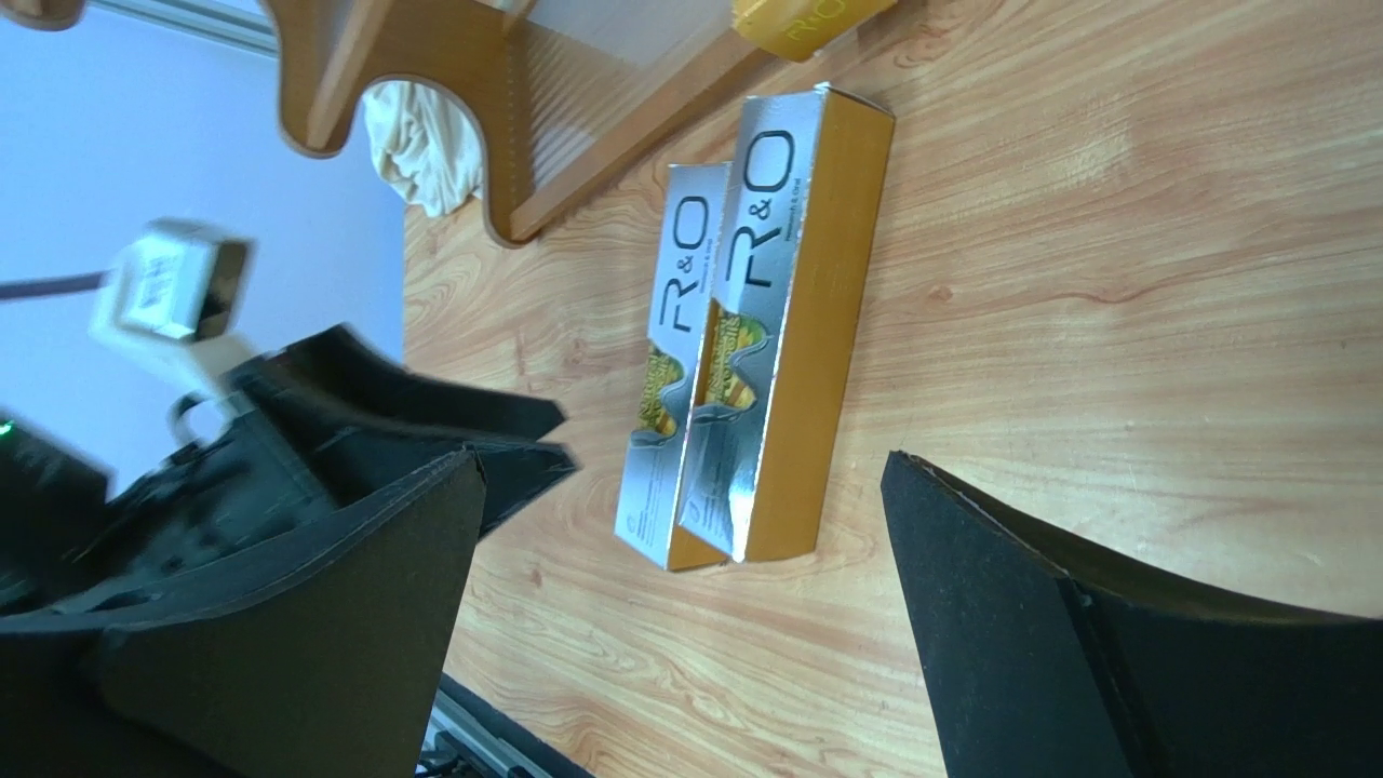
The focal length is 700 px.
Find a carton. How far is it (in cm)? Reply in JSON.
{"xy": [814, 133], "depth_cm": 25.5}
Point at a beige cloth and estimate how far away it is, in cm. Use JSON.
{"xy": [425, 142], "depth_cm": 61.6}
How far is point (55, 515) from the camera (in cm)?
23.8
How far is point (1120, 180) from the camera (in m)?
0.210
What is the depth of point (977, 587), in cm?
10.0
